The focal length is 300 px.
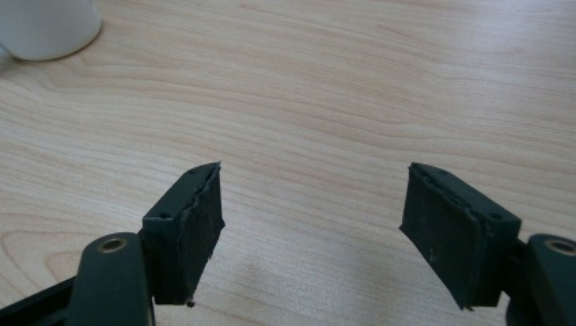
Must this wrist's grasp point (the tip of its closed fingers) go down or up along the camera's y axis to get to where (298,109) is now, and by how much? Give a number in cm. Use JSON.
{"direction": "up", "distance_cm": 3.8}

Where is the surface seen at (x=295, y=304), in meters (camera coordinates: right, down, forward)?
(0.003, 0.055, 0.114)

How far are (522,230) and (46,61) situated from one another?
308mm

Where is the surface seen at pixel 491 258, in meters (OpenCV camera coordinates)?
(0.046, 0.022, 0.067)

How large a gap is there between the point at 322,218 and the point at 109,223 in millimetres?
99

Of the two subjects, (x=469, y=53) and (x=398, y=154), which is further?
(x=469, y=53)

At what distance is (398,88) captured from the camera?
182mm

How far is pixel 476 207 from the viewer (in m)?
0.069

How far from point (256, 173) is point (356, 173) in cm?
5.1

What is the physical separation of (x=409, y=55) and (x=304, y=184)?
0.413ft

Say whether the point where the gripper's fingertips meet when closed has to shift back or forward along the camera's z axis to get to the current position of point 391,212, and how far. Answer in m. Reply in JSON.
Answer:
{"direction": "forward", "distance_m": 0.023}

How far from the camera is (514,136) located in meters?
0.158

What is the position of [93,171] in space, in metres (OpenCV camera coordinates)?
(-0.102, 0.005, 0.155)

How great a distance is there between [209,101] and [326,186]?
0.092 m

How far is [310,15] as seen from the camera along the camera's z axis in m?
0.235

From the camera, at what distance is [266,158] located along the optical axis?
0.511 feet

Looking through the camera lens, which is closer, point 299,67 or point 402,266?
point 402,266

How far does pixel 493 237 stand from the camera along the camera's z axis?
0.213ft

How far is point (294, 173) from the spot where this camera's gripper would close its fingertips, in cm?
3.7

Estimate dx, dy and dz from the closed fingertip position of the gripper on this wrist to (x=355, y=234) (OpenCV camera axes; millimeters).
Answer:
(21, 25, 17)

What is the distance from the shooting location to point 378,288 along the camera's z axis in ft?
0.382

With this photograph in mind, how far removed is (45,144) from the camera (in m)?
0.167

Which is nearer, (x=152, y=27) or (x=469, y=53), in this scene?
(x=469, y=53)

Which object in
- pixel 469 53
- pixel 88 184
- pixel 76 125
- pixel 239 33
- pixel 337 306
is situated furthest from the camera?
pixel 239 33

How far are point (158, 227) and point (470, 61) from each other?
0.707 ft

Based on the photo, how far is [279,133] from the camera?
0.541 ft

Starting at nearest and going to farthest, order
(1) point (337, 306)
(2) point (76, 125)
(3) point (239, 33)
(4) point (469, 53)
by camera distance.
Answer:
(1) point (337, 306) → (2) point (76, 125) → (4) point (469, 53) → (3) point (239, 33)
